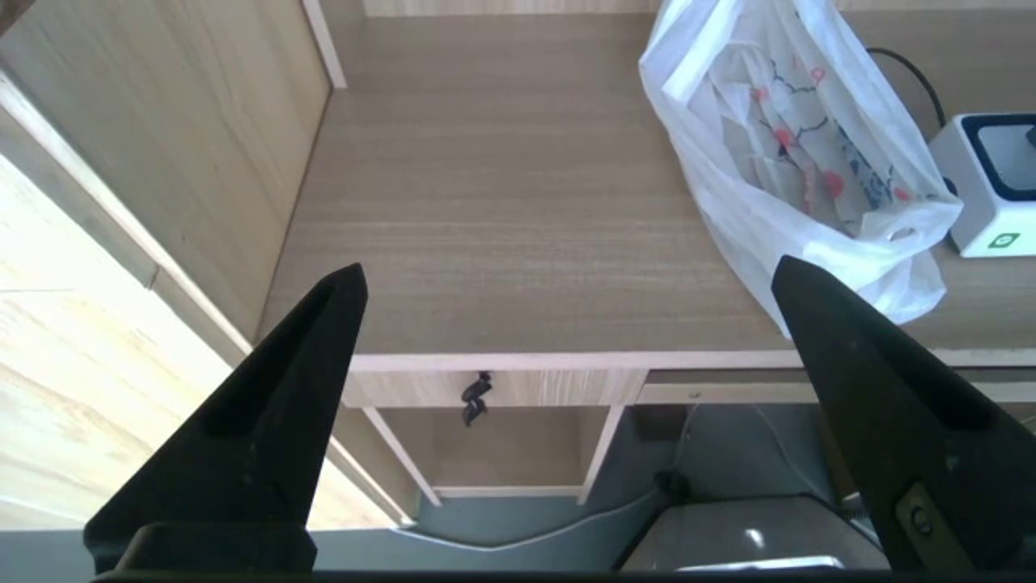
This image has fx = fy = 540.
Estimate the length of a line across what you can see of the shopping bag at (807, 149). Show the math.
Real span ≈ 17.8 cm
Opposite edges: (701, 213), (897, 95)
Span in the image = √((897 − 701)² + (213 − 95)²) = 229 px
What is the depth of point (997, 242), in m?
0.435
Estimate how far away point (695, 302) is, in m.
0.427
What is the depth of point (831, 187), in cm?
47.4
